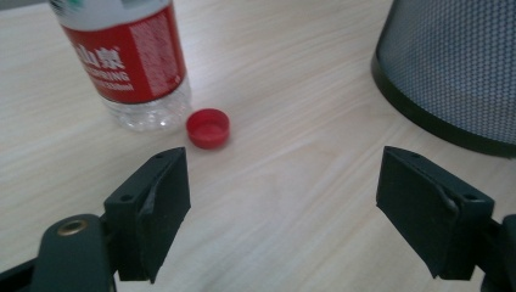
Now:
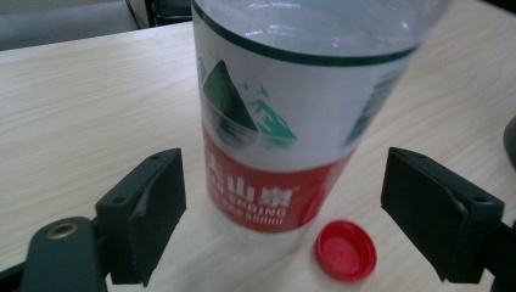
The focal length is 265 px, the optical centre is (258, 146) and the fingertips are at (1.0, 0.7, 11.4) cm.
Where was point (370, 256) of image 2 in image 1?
[225, 123]
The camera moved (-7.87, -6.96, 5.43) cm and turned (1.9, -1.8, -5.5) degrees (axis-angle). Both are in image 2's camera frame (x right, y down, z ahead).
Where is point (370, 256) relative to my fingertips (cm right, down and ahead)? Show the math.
Same point in image 1: (225, 123)
Lens distortion: small
With the camera's turn undone = (225, 123) rotated by (-1.9, 1.8, 5.5) degrees = (235, 129)
Disparity in x = 235 − 370 = -135 px
Pixels from centre = 235 − 258 = -23 px
Depth = (focal length × move right − pixels from centre × move ahead) ÷ disparity = (265 × (-7.87) − (-23) × 5.43) ÷ (-135) = (-2085.55 − (-124.89)) ÷ (-135) = -1960.66 ÷ (-135) = 14.5 cm
Right of the camera = (x − centre x) × depth ÷ focal length = (370 − 258) × 14.5 ÷ 265 = 6.1 cm
Down from the camera = (y − centre y) × depth ÷ focal length = (256 − 146) × 14.5 ÷ 265 = 6.0 cm
From the fingertips = (right, down, depth) − fingertips = (6.1, 6.0, 14.5) − (1.0, 0.7, 11.4) = (5.1, 5.3, 3.1) cm
Between the fingers? no
